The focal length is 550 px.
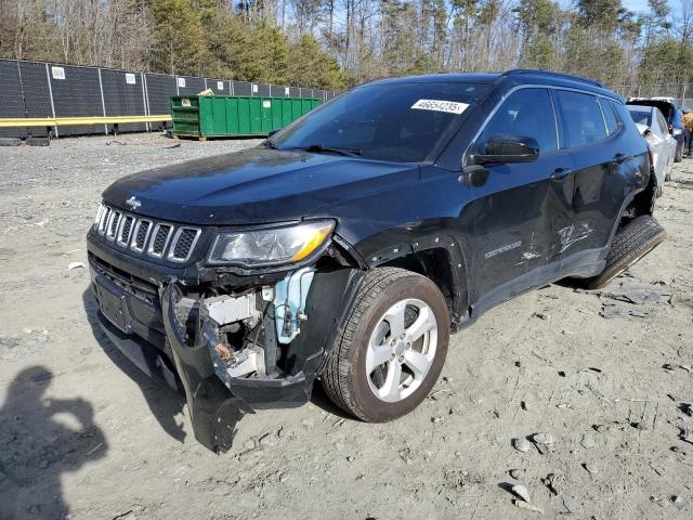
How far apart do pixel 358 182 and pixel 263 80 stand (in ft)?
136

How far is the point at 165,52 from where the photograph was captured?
3506cm

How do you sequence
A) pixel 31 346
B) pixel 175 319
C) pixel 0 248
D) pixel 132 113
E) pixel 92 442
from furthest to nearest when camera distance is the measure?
pixel 132 113 > pixel 0 248 > pixel 31 346 > pixel 92 442 > pixel 175 319

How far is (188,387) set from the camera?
89.1 inches

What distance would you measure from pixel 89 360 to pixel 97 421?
0.75 metres

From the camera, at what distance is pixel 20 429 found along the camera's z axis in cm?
287

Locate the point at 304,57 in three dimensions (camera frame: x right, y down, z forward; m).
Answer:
(-3.53, -17.10, 46.81)

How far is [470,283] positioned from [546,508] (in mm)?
1248

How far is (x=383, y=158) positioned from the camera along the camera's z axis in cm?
320

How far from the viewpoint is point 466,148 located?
3.15m

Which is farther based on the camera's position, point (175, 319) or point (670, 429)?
point (670, 429)

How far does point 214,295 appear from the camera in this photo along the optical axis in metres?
2.46

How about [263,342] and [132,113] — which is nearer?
[263,342]

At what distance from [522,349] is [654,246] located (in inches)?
83.6

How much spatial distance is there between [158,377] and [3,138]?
1912cm

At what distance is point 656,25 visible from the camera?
68688 millimetres

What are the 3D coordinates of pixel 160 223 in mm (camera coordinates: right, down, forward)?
(-861, -168, 2562)

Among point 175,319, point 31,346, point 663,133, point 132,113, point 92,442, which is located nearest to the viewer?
point 175,319

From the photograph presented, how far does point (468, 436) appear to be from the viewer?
114 inches

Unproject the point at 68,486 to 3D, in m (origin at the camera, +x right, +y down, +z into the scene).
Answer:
(-1.25, 1.02, 2.48)

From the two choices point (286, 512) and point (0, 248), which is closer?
point (286, 512)

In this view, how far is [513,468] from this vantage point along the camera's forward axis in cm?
264

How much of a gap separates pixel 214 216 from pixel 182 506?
126 centimetres
